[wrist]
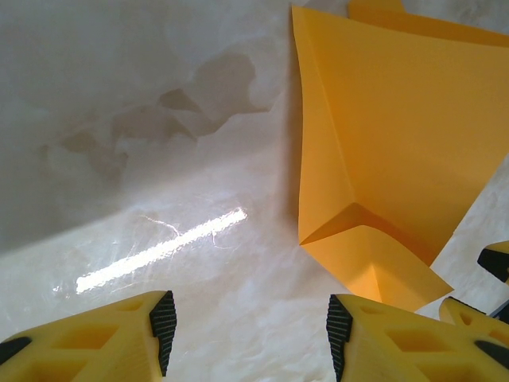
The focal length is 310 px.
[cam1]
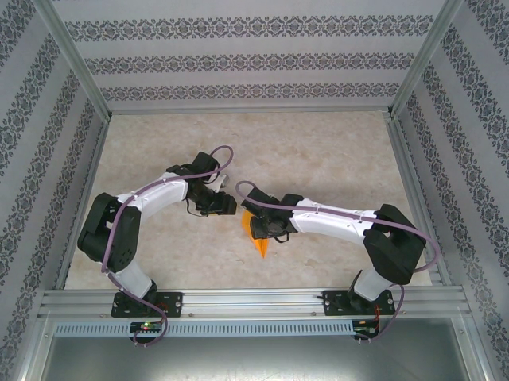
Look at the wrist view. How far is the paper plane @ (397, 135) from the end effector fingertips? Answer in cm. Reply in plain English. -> The paper plane @ (397, 135) is located 9.6 cm from the end effector's fingertips.
